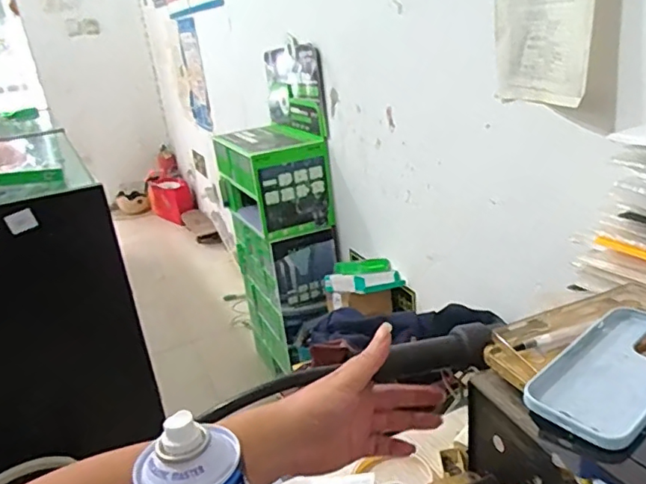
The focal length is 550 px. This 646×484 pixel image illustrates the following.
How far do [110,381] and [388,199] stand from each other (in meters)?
0.939

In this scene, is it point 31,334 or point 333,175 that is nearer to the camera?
point 31,334

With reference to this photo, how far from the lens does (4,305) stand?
4.242ft

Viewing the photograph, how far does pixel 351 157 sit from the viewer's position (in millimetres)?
1499

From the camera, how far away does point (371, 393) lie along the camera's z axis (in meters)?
0.506

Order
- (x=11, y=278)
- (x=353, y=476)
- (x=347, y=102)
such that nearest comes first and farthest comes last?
(x=353, y=476), (x=11, y=278), (x=347, y=102)

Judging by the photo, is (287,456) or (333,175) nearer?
(287,456)

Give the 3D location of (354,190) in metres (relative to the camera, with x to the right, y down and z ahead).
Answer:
(0.089, -0.144, 1.540)

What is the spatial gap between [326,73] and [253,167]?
0.332m

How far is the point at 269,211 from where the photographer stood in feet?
5.462

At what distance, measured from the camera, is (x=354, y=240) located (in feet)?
5.319

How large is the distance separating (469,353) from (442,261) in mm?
748

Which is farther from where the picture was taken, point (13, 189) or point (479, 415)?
point (13, 189)

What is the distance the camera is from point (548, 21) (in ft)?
2.578

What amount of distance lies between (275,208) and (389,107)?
535 millimetres

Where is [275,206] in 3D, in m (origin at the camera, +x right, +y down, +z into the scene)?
(-0.140, -0.105, 1.660)

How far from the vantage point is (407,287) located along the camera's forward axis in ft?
4.482

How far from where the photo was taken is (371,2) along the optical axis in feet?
4.141

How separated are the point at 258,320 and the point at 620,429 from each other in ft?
5.879

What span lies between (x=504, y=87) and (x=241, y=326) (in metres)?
1.832

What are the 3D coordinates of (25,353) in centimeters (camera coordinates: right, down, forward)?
(-74.1, 27.9, 140.6)

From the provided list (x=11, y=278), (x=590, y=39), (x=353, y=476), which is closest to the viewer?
(x=353, y=476)

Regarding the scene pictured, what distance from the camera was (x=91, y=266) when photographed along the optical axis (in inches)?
54.08
